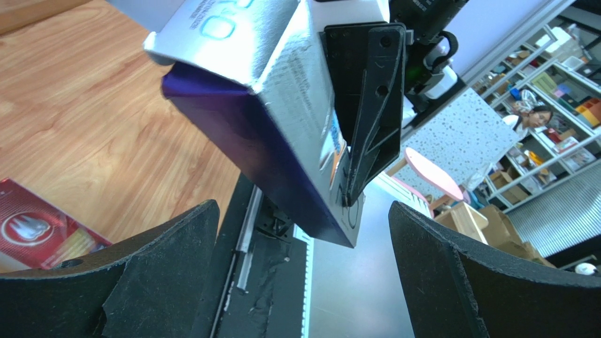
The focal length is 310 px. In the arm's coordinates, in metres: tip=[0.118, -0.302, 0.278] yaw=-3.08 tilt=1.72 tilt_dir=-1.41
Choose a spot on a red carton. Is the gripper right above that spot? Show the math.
Red carton: pixel (44, 238)
Where the gripper would land: (303, 210)
Error right in the image ≈ -0.126 m
Error up in the image ≈ 0.065 m, ignoring height (the point only appears below the landing spot because of the viewpoint)
Image right, in the arm's axes = (cos(yaw), sin(yaw)) = (cos(-3.08), sin(-3.08)) = (-0.998, -0.062)
Image up, in the arm's axes = (-sin(yaw), cos(yaw)) = (0.062, -0.998)
Move = error right × image right + error up × image up = -0.126 × (-0.998, -0.062) + 0.065 × (0.062, -0.998) = (0.130, -0.057) m
Target = tip + move = (0.118, -0.302) + (0.130, -0.057) = (0.248, -0.359) m
Distance to move = √(0.130² + (-0.057)²) = 0.142 m
Lined up (within 0.02 m)? 0.142 ≥ 0.02, so no
